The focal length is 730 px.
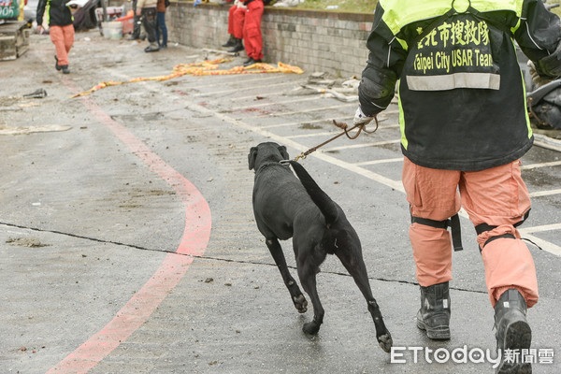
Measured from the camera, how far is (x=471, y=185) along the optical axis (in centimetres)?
348

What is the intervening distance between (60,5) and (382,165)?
11.3 meters

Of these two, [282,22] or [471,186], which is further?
[282,22]

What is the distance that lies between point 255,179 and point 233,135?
526cm

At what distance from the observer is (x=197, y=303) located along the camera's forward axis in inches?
180

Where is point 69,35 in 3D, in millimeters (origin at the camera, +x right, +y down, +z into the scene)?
(-4940, -3538, 17062)

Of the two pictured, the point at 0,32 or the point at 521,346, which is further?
the point at 0,32

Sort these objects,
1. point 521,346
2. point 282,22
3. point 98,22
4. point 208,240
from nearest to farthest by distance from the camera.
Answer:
point 521,346, point 208,240, point 282,22, point 98,22

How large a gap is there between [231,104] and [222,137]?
2.74 meters

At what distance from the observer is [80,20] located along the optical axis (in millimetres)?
28062

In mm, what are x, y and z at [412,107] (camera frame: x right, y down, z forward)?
(642, -383, 3533)

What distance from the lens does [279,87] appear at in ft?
45.1

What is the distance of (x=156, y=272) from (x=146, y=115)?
6661 millimetres

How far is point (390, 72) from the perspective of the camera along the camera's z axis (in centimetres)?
358

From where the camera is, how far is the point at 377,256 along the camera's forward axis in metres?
5.20

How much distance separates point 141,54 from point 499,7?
1788 cm

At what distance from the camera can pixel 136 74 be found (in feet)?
54.0

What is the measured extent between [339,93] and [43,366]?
356 inches

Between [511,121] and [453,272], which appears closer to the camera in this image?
[511,121]

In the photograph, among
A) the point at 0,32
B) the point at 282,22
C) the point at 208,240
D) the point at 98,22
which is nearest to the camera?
the point at 208,240

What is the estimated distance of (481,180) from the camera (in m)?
3.43

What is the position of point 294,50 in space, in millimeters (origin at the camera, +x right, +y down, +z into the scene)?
(312, -2925, 15656)

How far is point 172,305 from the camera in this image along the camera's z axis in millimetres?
4566
